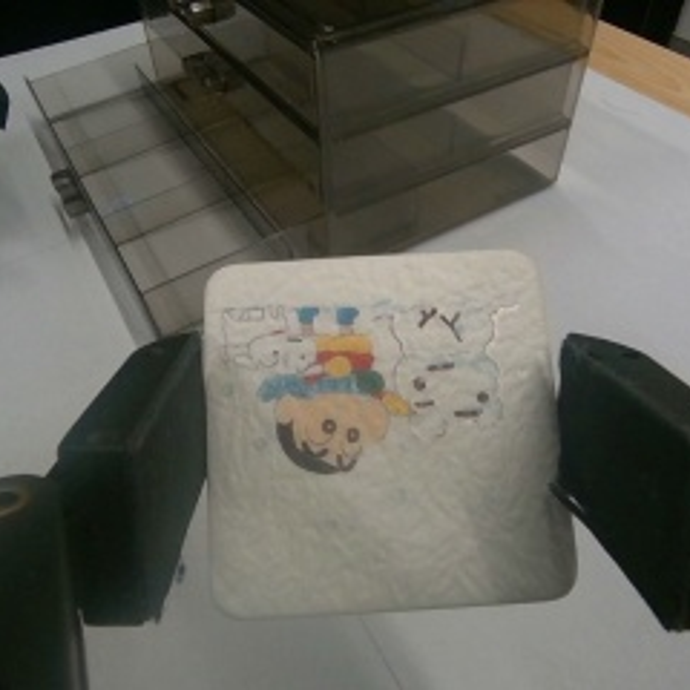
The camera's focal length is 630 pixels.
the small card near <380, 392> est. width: 5.0 centimeters
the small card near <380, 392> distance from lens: 9.1 centimeters
